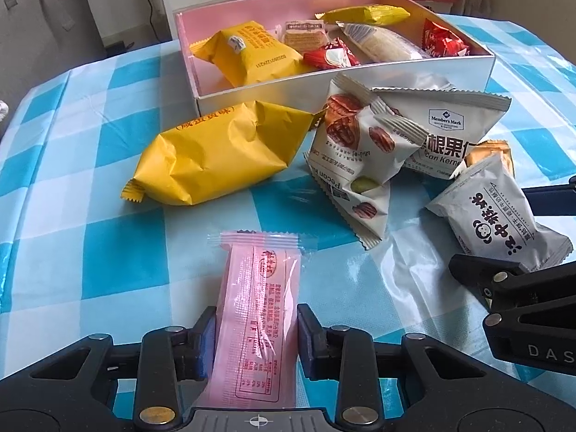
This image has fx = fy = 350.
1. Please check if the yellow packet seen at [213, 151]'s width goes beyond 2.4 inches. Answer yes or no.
No.
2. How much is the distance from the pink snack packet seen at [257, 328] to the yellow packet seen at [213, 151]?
3.7 inches.
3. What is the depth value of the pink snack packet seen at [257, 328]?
5.1 inches.
